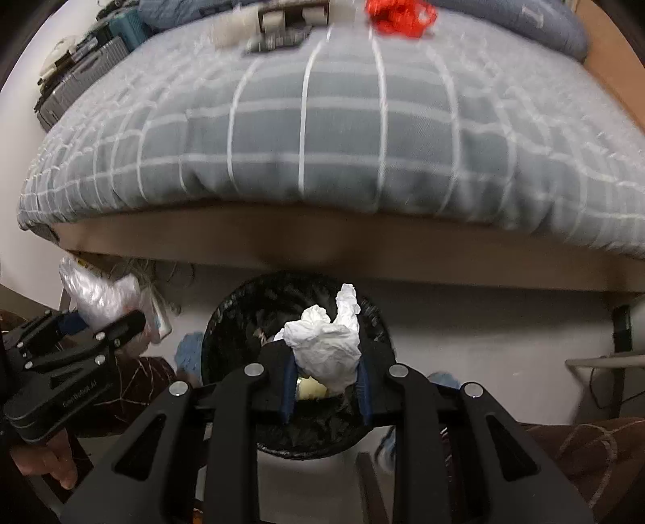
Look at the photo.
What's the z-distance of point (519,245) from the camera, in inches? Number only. 8.5
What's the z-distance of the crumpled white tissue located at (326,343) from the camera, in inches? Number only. 3.5
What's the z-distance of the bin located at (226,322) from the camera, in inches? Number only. 14.1
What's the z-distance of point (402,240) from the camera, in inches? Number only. 9.7
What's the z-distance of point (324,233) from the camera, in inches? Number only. 9.8
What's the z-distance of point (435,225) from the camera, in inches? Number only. 8.3
